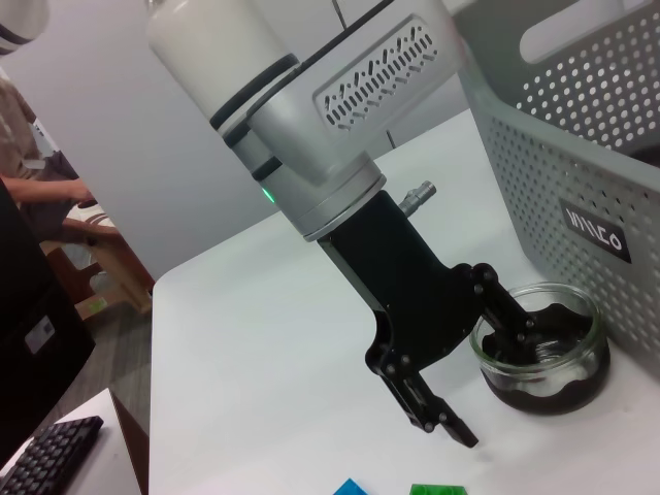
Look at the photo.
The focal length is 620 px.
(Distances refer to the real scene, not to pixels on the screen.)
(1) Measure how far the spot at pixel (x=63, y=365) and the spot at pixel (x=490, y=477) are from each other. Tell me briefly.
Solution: Close to 27.9 inches.
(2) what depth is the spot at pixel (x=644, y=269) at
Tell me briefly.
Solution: It's roughly 11.7 inches from the lens.
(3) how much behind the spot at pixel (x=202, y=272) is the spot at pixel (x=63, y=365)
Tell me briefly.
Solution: The gap is 6.2 inches.
